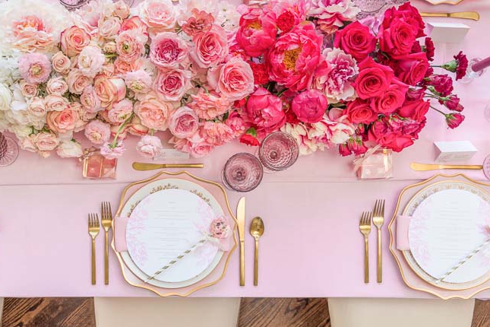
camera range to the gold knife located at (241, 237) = 5 feet
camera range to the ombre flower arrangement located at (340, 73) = 4 feet
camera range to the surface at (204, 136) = 4 feet
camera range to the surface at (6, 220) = 5 feet
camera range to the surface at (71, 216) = 5 feet
